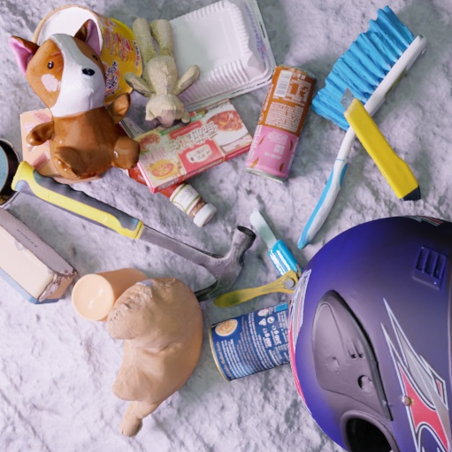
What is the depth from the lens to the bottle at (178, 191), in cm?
110.9
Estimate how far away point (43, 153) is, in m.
1.10
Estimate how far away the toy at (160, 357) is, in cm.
103.8
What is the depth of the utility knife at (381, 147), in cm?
100.4
